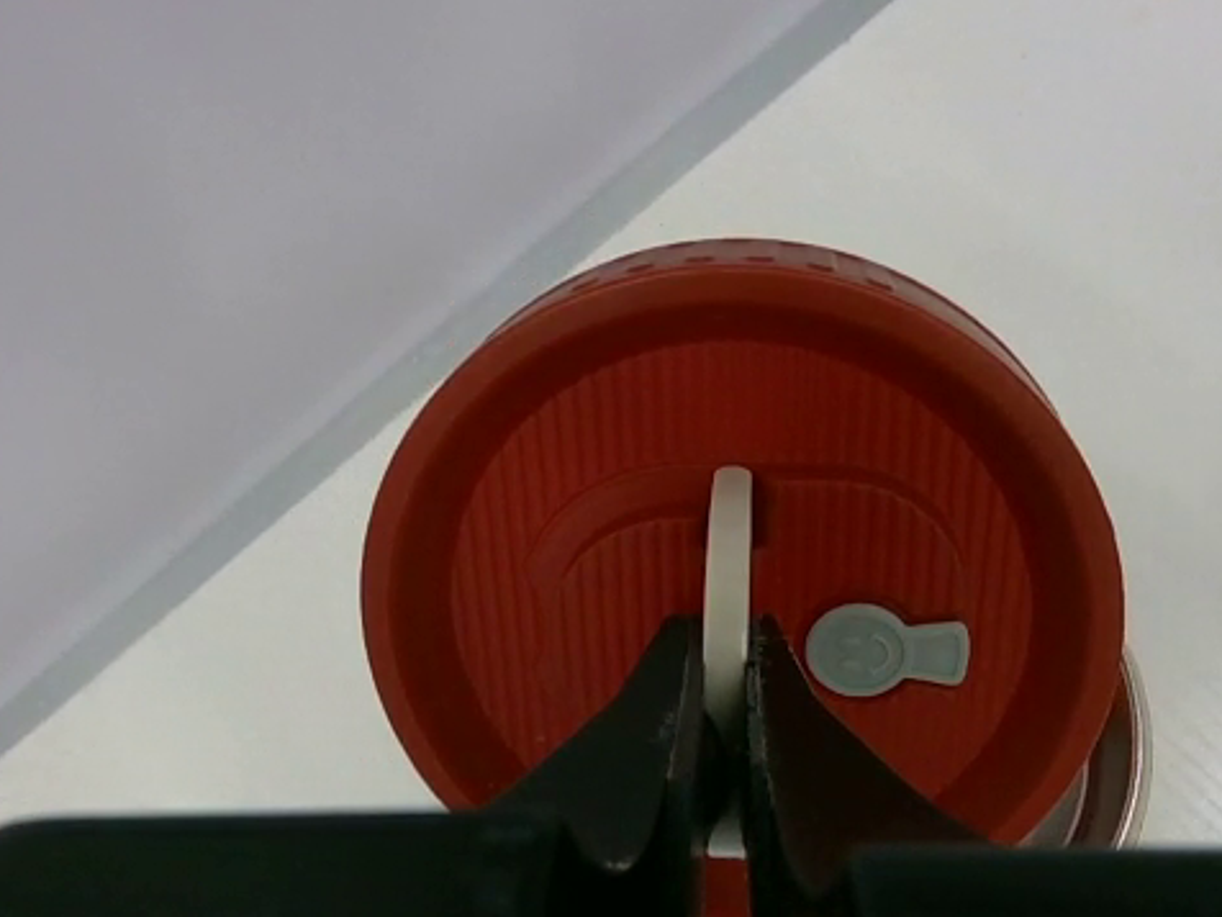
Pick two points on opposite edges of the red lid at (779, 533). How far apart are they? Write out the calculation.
True span ~ 10.5 cm
Edge pixels: (377, 509), (1115, 554)
Apparent span = sqrt((1115 - 377)**2 + (554 - 509)**2) = 739 px
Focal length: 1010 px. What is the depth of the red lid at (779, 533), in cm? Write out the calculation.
Depth = focal length * true span / apparent span = 1010 * 10.5 / 739 = 14.4 cm
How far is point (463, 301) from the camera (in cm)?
33.9
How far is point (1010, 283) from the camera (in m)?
0.297
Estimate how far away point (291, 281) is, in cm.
29.0
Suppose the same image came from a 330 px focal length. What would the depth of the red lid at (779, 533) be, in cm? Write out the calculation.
Depth = focal length * true span / apparent span = 330 * 10.5 / 739 = 4.7 cm
